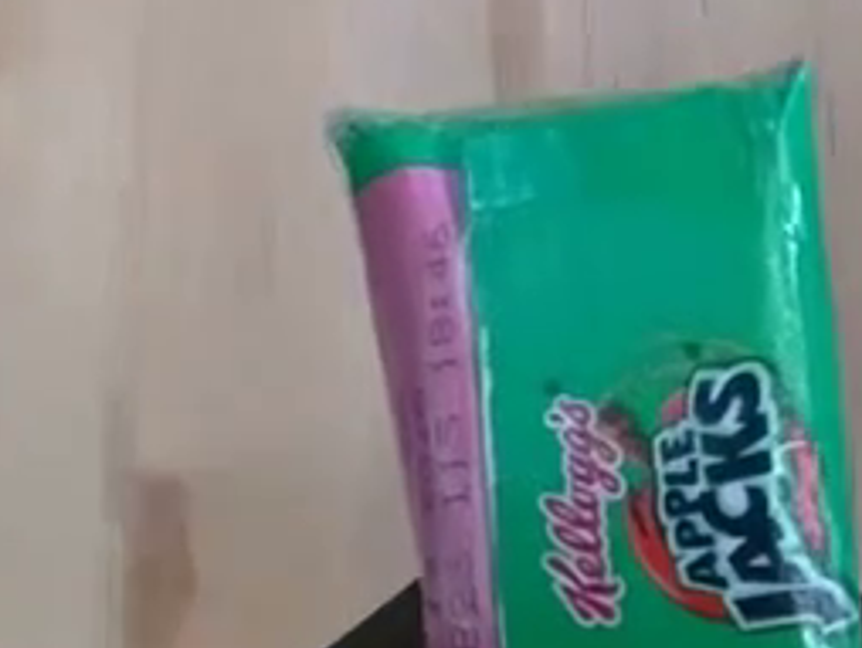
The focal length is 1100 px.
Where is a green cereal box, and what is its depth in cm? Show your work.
Position in the image: (592, 229)
Endpoints: (426, 574), (851, 528)
Size in the image = sqrt((851 - 426)^2 + (574 - 528)^2) = 427 px
Actual size ≈ 3.4 cm
Depth = focal length * actual size / size in the image = 1100 * 3.4 / 427 = 8.8 cm
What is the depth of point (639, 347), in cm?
8.7
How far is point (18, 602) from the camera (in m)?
0.226
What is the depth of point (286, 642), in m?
0.217
